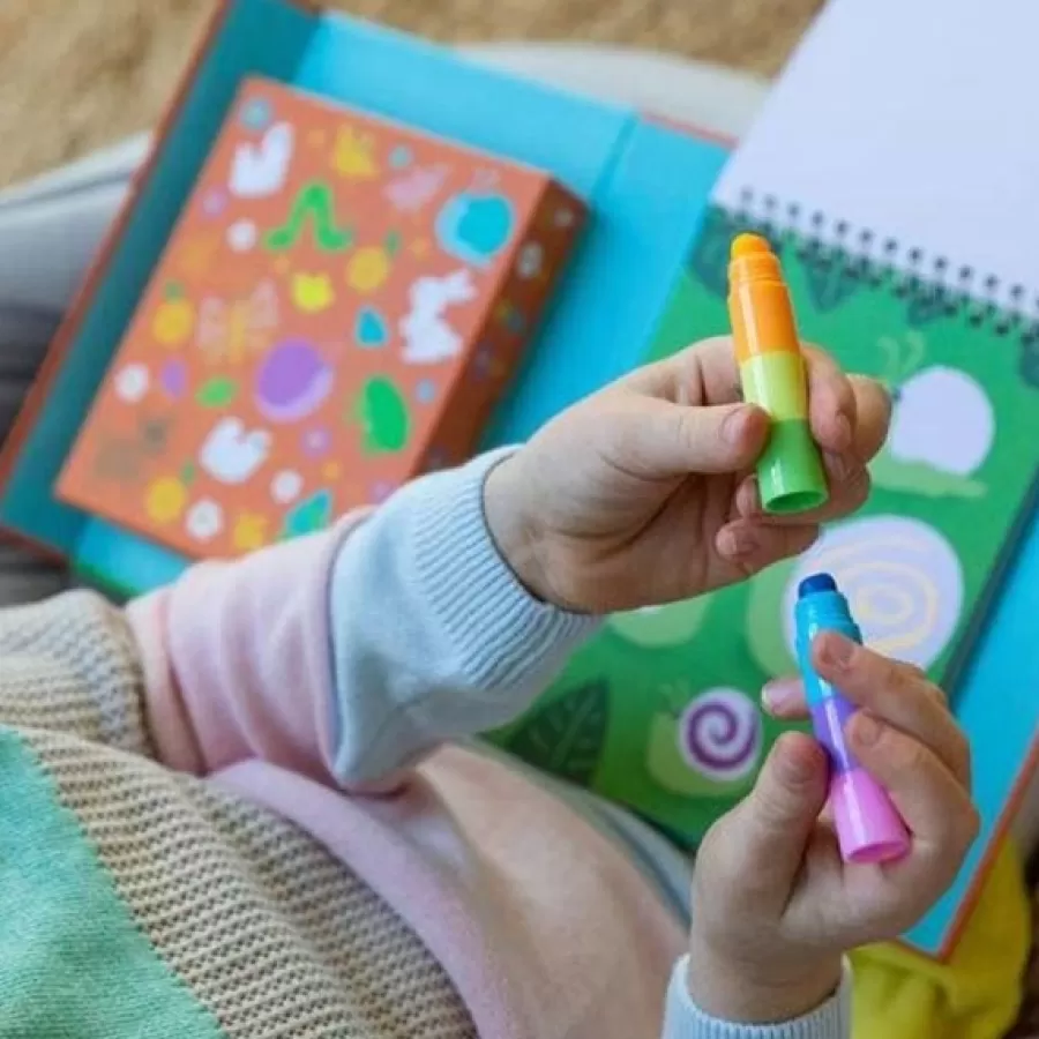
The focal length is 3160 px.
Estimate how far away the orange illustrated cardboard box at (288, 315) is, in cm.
128.8
